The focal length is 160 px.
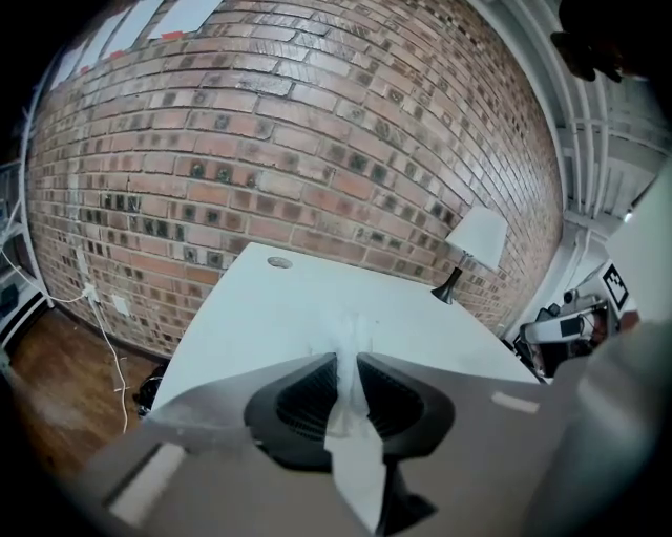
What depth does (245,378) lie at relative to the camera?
59 mm

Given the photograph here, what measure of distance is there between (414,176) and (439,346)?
1.565ft

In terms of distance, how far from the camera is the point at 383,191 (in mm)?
428

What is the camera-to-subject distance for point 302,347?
0.18 m

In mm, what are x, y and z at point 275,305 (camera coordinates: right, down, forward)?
(-100, 48, 229)

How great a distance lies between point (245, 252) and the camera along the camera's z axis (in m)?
0.34

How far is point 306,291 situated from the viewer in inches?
11.57

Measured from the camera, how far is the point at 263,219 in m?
0.39

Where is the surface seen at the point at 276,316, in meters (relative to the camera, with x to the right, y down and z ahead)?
(-0.092, 0.060, 0.212)

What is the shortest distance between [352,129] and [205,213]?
0.45 meters

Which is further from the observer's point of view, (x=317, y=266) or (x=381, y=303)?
(x=317, y=266)

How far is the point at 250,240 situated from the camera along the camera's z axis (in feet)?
1.31

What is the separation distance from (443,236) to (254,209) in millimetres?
663

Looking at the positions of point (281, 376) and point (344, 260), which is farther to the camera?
point (344, 260)

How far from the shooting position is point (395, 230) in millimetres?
497

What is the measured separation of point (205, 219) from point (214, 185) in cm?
9.7

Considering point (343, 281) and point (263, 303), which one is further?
point (343, 281)
